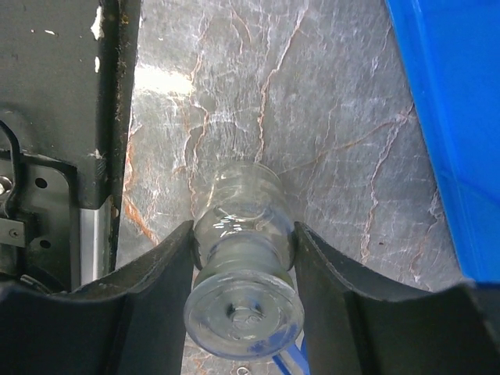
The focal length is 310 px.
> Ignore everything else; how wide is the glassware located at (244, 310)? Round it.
4 centimetres
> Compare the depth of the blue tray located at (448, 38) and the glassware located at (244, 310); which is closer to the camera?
The glassware
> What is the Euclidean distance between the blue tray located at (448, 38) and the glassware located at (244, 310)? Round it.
15 centimetres
